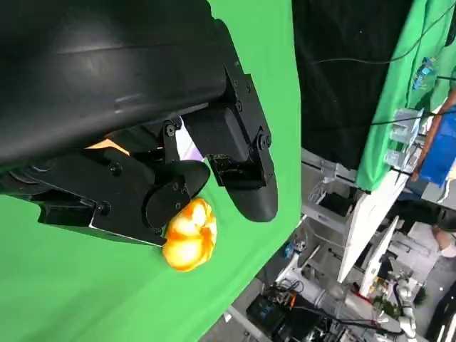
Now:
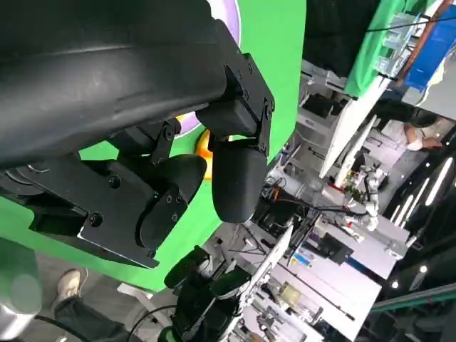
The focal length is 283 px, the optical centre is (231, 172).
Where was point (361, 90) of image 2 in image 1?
[373, 183]
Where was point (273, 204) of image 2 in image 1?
[289, 312]
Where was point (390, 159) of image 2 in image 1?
[423, 267]
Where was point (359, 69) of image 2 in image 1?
[368, 161]
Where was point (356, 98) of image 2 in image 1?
[369, 192]
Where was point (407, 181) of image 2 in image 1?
[448, 295]
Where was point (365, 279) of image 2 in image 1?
out of view
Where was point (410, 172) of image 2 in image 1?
[450, 285]
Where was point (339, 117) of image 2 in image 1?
[353, 213]
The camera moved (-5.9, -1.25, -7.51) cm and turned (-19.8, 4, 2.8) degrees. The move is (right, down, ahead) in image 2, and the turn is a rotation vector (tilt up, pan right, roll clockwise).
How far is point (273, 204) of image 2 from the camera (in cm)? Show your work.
Same point in image 1: (289, 312)
Lens distortion: small
With the camera's turn undone = (289, 312) rotated by (19.8, -4, -2.8) degrees = (268, 201)
Shift in x = 268 - 273 = -5 px, too small to triangulate
Estimated depth: about 316.2 cm
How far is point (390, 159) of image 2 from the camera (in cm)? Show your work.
Same point in image 1: (423, 267)
Lens distortion: small
With the camera's turn undone = (423, 267) rotated by (19.8, -4, -2.8) degrees = (389, 156)
Shift in y = 156 - 159 = -3 px, too small to triangulate
Estimated depth: about 487.2 cm
